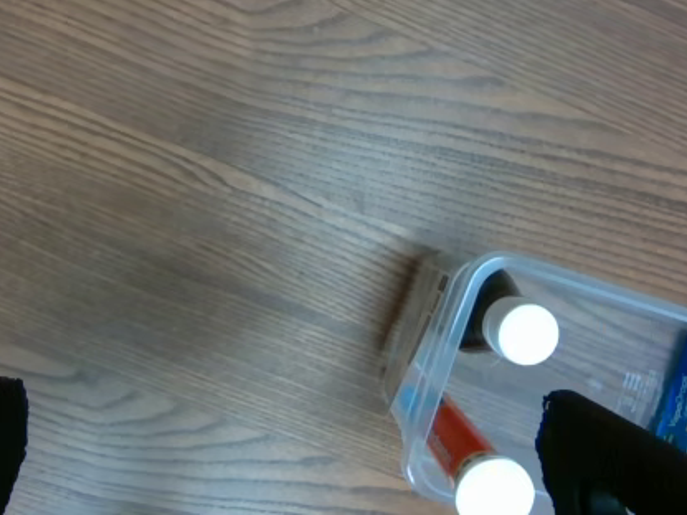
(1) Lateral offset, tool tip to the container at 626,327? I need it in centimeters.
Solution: right 24.6
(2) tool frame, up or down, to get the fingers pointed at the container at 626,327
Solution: down
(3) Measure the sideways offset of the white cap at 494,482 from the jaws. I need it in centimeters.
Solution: right 9.3
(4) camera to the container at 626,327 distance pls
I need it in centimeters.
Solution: 37.8
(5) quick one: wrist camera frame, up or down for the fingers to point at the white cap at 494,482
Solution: down
